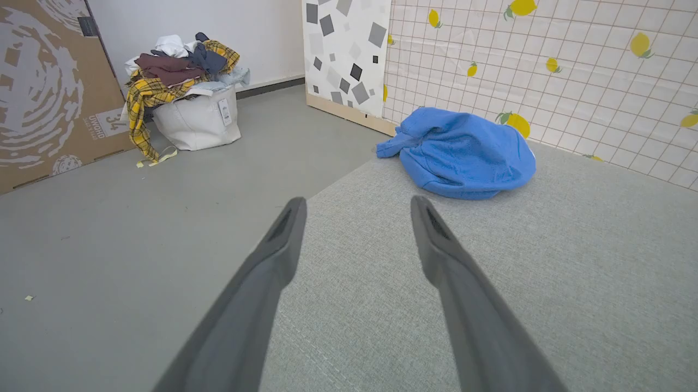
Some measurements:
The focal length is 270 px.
Which is farther away in this picture, the garment or the cardboard panel?
cardboard panel
Work out how long the garment is. (Unit: cm) A rough figure will do. Just the number.
18
Could you tell me whether the garment would fit into a gap 15cm wide? Return a boolean.
true
distance from camera to the white laundry bag in cm? A rough figure will do. Just the number.
112
